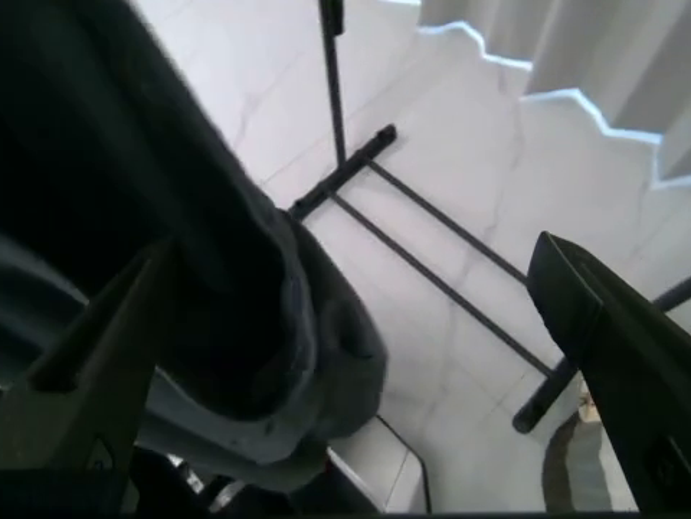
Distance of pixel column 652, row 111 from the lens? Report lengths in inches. 47.3 inches
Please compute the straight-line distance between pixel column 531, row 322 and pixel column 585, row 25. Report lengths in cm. 74.4 centimetres
